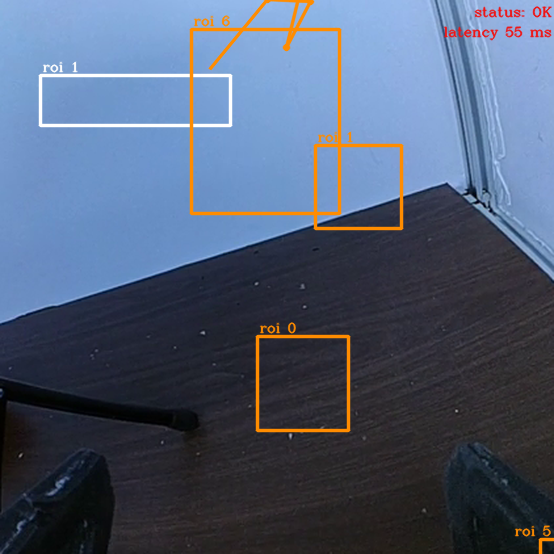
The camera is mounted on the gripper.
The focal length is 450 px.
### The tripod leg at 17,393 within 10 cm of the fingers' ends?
no

